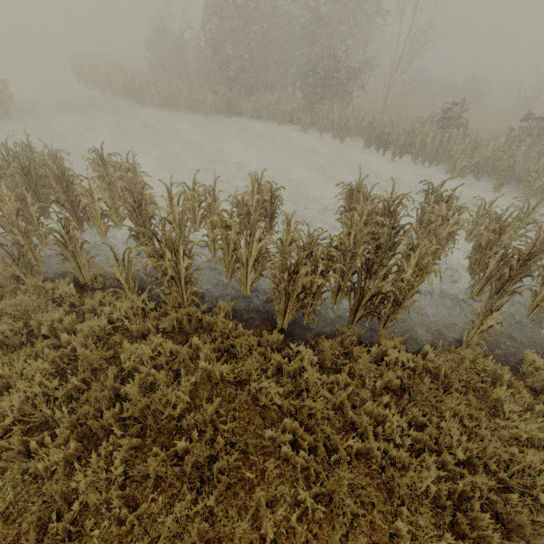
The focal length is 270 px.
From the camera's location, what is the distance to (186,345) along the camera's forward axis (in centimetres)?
468

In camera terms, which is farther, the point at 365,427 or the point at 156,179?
the point at 156,179

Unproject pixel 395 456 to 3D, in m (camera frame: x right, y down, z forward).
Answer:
(1.64, 2.44, 3.61)

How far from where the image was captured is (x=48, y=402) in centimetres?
378

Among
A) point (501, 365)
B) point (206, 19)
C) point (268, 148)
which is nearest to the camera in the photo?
point (501, 365)

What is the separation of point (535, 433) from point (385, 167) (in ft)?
43.7

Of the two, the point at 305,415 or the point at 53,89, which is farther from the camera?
the point at 53,89

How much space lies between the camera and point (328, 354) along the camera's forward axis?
4.59 metres

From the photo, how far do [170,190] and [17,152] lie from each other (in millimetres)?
4971

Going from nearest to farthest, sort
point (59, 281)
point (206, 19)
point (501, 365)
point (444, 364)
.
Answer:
point (444, 364) < point (501, 365) < point (59, 281) < point (206, 19)

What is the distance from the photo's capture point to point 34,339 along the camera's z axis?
4676 millimetres

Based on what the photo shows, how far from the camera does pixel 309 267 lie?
481 centimetres

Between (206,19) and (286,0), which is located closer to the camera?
(206,19)

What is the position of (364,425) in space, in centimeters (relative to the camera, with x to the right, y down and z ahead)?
(132, 219, 389)

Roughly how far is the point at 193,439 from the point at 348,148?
56.2ft

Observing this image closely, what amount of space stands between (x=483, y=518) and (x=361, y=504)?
4.37 feet

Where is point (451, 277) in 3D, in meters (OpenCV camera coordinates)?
(4.84, 0.15, 7.32)

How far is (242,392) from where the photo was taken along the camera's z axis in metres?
3.96

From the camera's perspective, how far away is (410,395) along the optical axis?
4293mm

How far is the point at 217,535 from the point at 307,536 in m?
1.03

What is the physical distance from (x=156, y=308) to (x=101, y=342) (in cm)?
124
